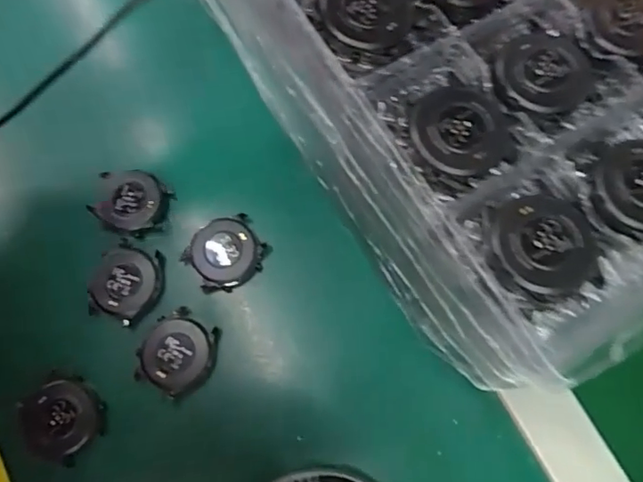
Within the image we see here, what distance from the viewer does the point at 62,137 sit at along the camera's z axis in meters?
0.575

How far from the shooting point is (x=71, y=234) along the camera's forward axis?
41.6 centimetres

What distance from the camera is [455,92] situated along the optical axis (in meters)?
0.256

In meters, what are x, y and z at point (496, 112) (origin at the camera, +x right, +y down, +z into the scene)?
(0.079, -0.058, 0.252)

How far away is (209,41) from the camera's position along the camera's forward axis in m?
0.557

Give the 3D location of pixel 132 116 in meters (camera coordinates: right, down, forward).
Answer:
(-0.201, -0.133, 0.590)

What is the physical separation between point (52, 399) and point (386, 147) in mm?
253

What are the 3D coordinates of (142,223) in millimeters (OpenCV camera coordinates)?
(-120, -12, 371)

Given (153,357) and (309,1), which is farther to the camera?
(153,357)

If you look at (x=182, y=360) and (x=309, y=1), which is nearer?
(x=309, y=1)

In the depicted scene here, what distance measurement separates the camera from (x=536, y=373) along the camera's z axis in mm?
226

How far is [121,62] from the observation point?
565 millimetres

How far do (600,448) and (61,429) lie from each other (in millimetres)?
324

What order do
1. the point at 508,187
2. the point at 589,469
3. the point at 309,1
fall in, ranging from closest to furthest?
the point at 508,187, the point at 309,1, the point at 589,469

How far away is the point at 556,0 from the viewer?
274 mm

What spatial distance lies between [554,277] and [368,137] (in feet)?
0.334

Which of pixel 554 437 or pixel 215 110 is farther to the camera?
pixel 215 110

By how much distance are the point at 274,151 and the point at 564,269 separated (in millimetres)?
431

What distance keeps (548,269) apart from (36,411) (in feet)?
0.991

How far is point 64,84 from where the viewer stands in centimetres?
56.5

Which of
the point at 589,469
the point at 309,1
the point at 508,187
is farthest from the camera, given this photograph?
the point at 589,469

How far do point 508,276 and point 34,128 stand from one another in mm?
518

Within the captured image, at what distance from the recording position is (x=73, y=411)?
0.336m
